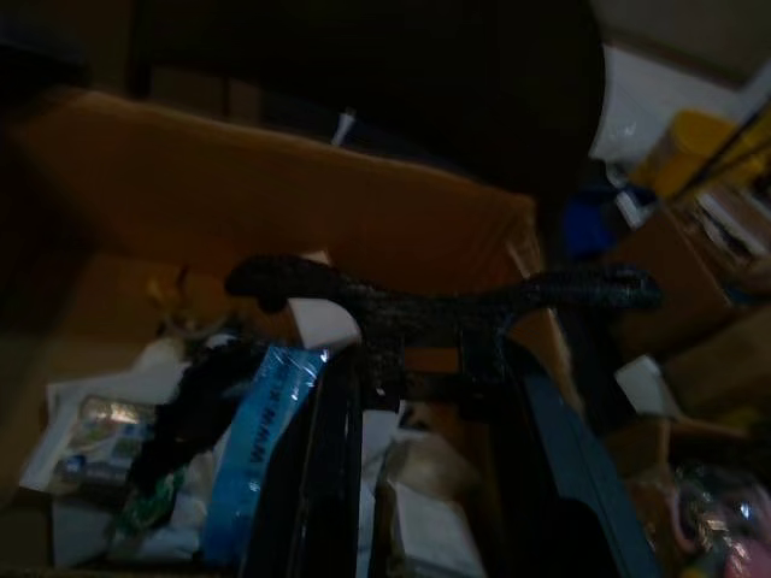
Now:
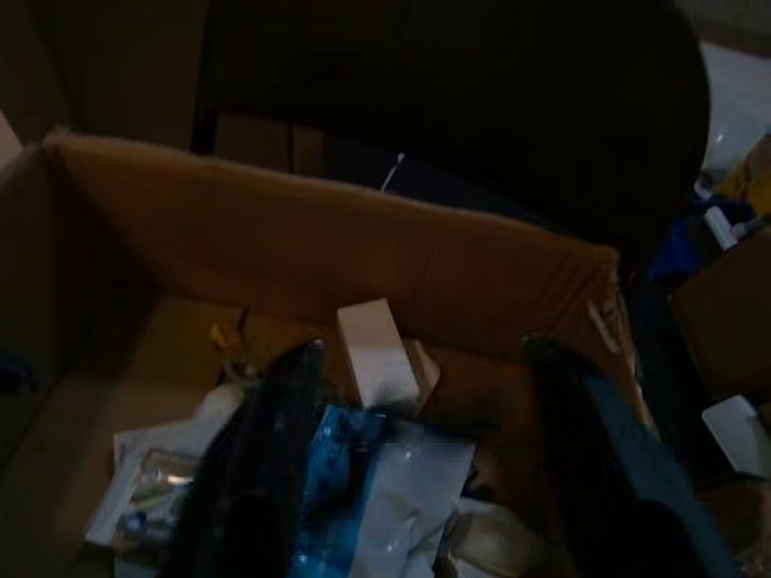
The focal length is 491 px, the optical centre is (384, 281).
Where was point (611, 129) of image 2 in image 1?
[525, 89]
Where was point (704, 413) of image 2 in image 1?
[615, 372]
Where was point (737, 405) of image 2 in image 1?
[644, 364]
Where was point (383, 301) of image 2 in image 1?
[322, 253]
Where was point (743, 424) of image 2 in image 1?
[648, 379]
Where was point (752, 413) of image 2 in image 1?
[656, 371]
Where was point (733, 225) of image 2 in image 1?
[638, 208]
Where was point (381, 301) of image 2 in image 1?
[320, 253]
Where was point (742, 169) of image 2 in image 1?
[648, 161]
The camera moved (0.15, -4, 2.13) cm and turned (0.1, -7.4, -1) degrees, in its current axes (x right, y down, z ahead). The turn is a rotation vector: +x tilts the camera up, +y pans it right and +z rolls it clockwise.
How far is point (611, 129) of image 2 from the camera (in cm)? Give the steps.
Same point in image 1: (525, 89)
Lens distortion: small
With the camera's turn undone = (525, 89) rotated by (-0.1, 7.4, 1) degrees = (600, 84)
Parallax in y = 84 − 129 = -45 px
Pixels from centre = 84 − 281 = -197 px
Depth = (focal length × move down − pixels from centre × move ahead) ÷ parallax = (491 × (-4) − (-197) × 2.13) ÷ (-45) = (-1964 − (-419.61)) ÷ (-45) = -1544.39 ÷ (-45) = 34.3 cm
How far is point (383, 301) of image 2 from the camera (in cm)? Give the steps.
Same point in image 1: (322, 253)
Lens distortion: small
With the camera's turn undone = (322, 253) rotated by (-0.1, 7.4, 1) degrees = (386, 254)
Parallax in y = 254 − 301 = -47 px
Pixels from centre = 254 − 281 = -27 px
Depth = (focal length × move down − pixels from centre × move ahead) ÷ parallax = (491 × (-4) − (-27) × 2.13) ÷ (-47) = (-1964 − (-57.51)) ÷ (-47) = -1906.49 ÷ (-47) = 40.6 cm
